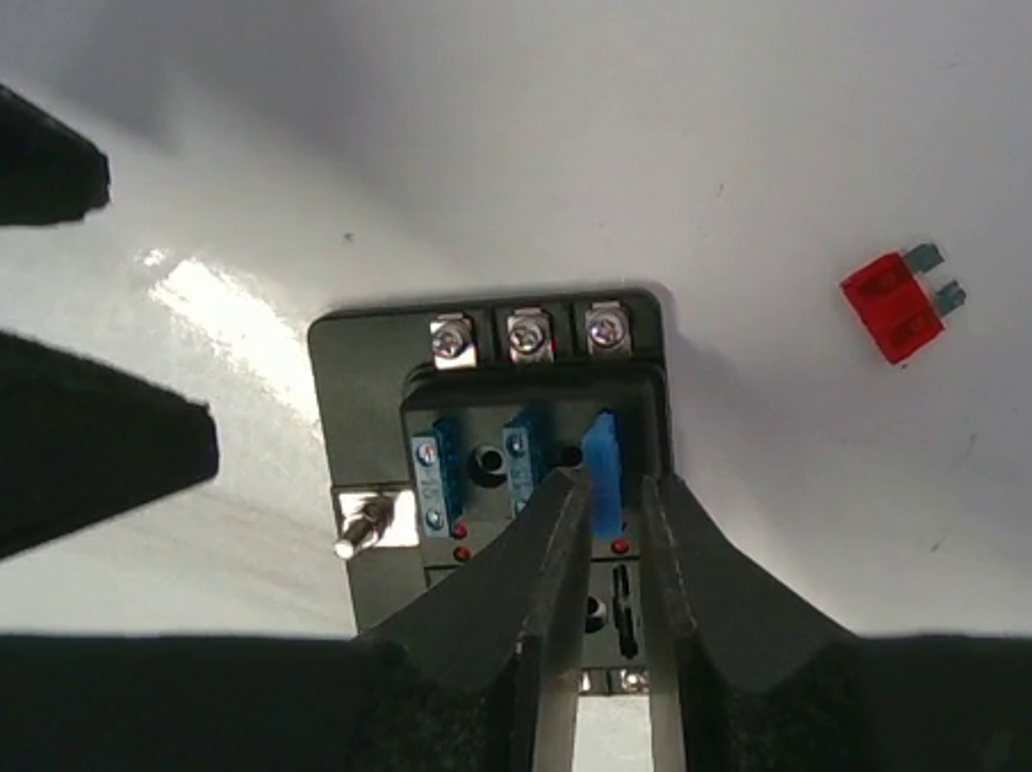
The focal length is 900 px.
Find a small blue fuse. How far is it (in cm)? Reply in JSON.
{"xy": [602, 442], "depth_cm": 15.4}
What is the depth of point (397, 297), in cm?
17.9
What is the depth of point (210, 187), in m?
0.18
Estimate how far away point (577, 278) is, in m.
0.17
